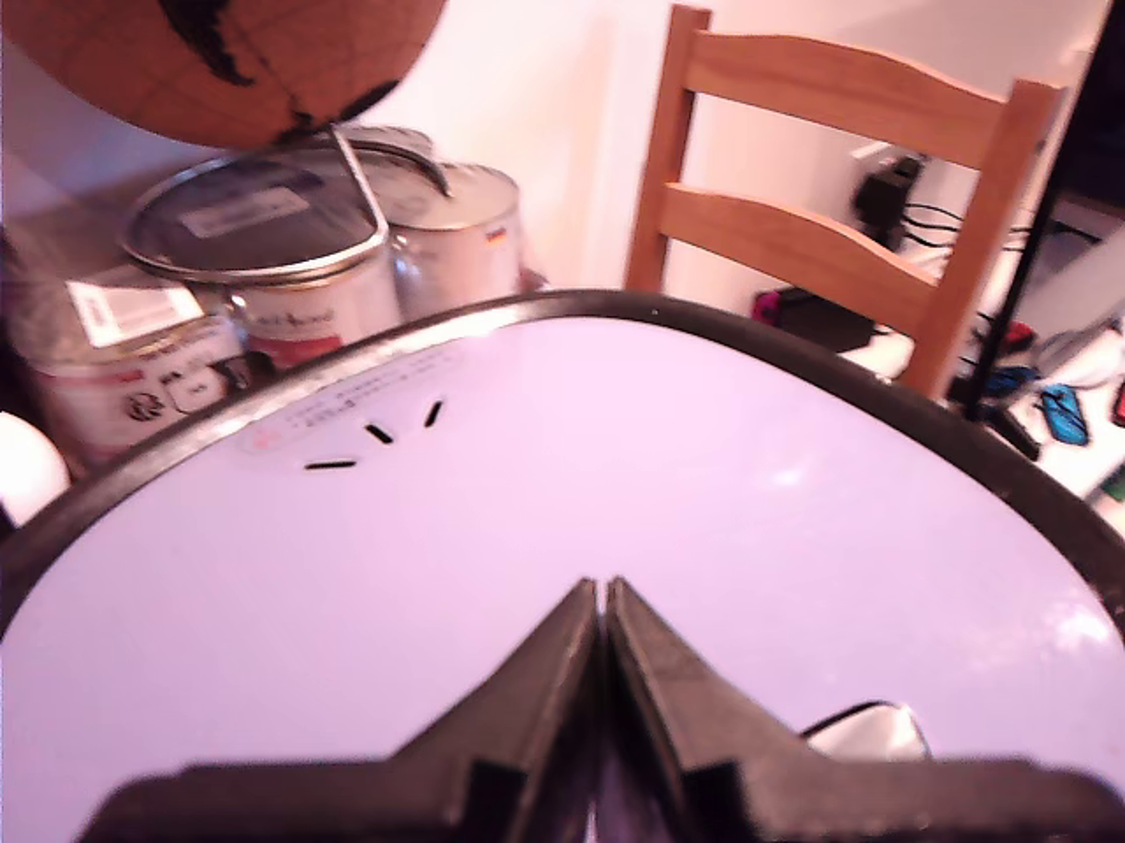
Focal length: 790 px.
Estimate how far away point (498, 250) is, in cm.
54.4
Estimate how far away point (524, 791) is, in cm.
7.4
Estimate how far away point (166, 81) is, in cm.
38.5
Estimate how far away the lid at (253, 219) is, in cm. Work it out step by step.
Real size: about 14.6 cm
Edge pixels: (126, 234), (363, 208)
Size in pixels = sqrt((363 - 126)^2 + (234 - 208)^2) = 238 px
Depth = focal length * real size / size in pixels = 790 * 14.6 / 238 = 48.5 cm
